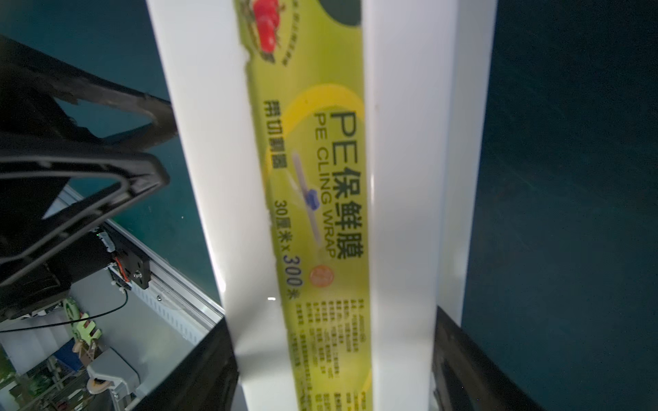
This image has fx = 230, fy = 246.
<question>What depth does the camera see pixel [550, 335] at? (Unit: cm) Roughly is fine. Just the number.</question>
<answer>16</answer>
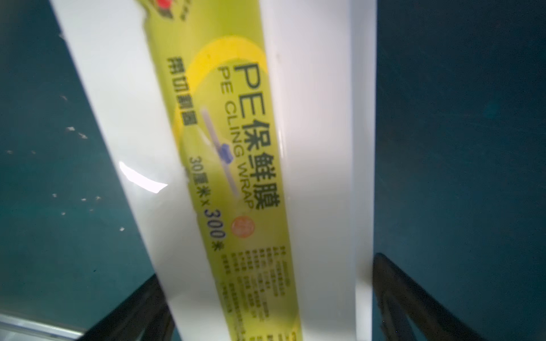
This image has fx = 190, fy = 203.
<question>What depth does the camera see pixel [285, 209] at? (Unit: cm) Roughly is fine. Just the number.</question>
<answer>7</answer>
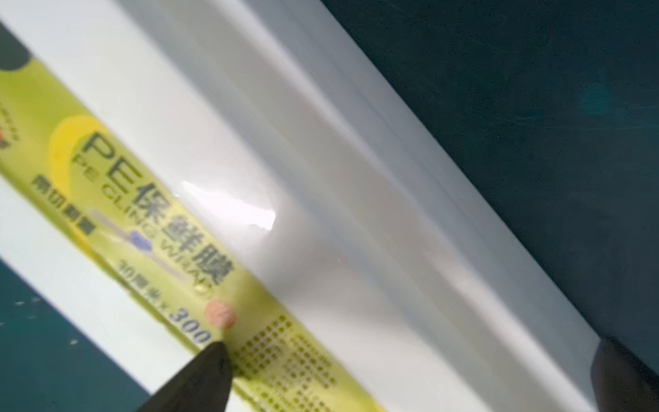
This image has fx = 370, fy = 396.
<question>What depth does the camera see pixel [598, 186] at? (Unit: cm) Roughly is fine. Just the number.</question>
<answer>15</answer>
